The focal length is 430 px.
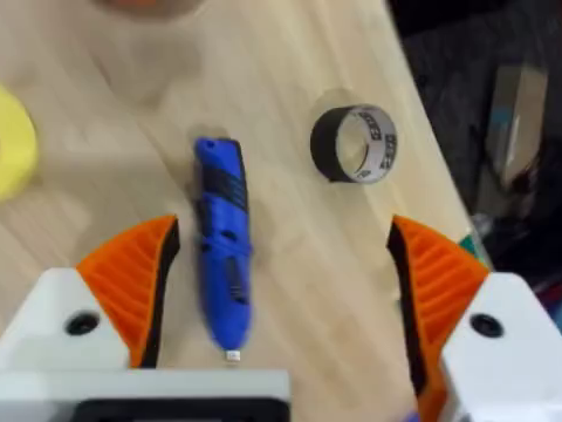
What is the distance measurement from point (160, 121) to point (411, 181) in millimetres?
329

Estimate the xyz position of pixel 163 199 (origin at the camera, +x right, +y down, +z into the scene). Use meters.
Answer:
(-0.112, -0.011, 0.406)

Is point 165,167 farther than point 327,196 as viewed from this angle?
No

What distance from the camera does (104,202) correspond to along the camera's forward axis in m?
0.38

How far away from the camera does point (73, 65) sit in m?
0.35

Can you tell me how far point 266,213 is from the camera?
0.46 m

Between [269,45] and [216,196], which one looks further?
[269,45]

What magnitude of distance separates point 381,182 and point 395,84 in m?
0.12

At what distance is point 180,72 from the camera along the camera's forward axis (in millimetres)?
396

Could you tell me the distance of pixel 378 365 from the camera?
22.30 inches

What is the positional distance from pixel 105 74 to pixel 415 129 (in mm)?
372

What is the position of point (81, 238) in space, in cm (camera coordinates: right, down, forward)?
(-17.7, 2.4, 37.6)

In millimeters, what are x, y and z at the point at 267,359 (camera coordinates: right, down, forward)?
(-15, 167, 485)

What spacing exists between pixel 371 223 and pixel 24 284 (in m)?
0.38

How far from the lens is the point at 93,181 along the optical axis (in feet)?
1.23

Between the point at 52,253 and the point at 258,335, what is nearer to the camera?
the point at 52,253

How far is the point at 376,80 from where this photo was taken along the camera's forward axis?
51.0cm

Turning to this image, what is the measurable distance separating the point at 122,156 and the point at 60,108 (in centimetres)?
6.3

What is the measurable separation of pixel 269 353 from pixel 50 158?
0.30 m

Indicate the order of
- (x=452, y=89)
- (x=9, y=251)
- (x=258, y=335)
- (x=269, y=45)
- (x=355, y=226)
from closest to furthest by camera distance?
(x=9, y=251) < (x=269, y=45) < (x=258, y=335) < (x=355, y=226) < (x=452, y=89)

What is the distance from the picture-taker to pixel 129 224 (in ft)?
1.29

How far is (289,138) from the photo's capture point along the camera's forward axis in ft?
1.52

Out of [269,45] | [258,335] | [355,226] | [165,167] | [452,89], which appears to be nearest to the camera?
[165,167]
